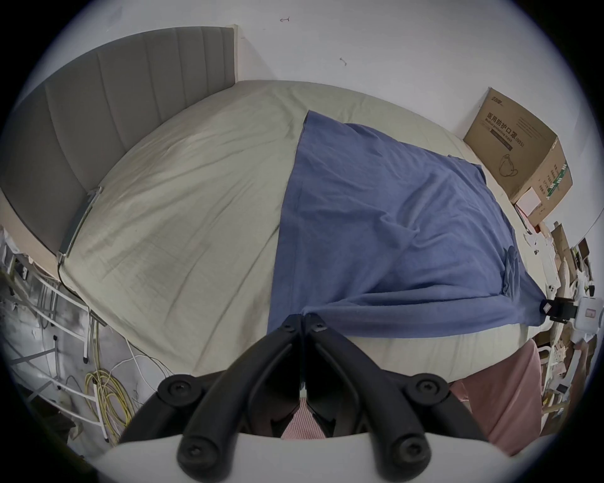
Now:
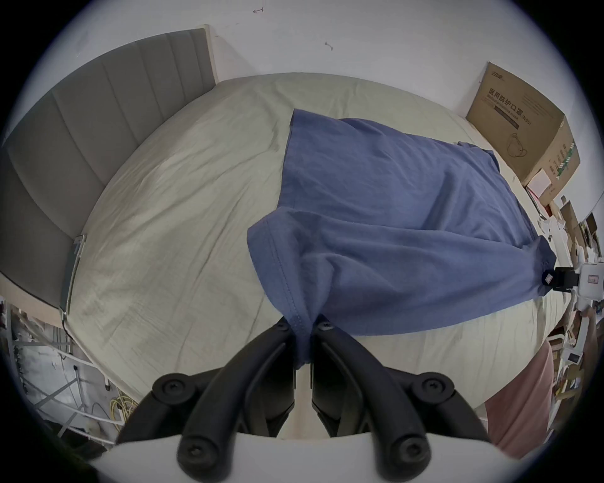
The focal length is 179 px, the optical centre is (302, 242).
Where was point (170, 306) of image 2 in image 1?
[187, 237]
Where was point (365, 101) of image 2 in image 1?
[369, 113]
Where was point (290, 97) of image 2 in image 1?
[304, 102]
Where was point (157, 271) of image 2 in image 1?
[179, 211]
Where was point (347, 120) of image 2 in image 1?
[351, 125]
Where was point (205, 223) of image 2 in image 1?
[229, 180]
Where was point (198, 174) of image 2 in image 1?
[223, 148]
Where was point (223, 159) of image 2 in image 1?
[246, 140]
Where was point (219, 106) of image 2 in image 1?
[241, 101]
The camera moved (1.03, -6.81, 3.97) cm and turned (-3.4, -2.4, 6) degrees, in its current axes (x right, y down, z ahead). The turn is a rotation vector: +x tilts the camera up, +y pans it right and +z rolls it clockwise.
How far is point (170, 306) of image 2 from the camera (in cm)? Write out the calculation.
In image 1: (187, 237)
Lens distortion: too large to triangulate
Depth by eye ≈ 14.1 cm
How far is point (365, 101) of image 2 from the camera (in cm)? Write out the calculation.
In image 1: (369, 113)
Lens distortion: too large to triangulate
Depth by eye ≈ 40.3 cm
